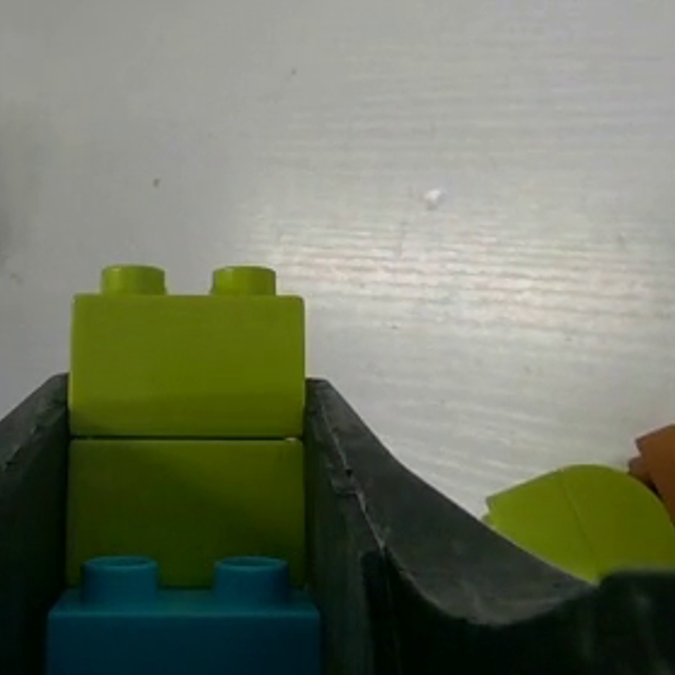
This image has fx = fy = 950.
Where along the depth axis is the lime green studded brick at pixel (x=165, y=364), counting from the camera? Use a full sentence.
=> The camera is separated from the lime green studded brick at pixel (x=165, y=364) by 12.8 centimeters.
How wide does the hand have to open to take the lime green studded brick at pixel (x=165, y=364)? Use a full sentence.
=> For the lime green studded brick at pixel (x=165, y=364), the width is 1.9 centimeters.
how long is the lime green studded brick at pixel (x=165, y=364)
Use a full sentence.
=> Judging from the image, the lime green studded brick at pixel (x=165, y=364) is about 3.1 centimeters long.
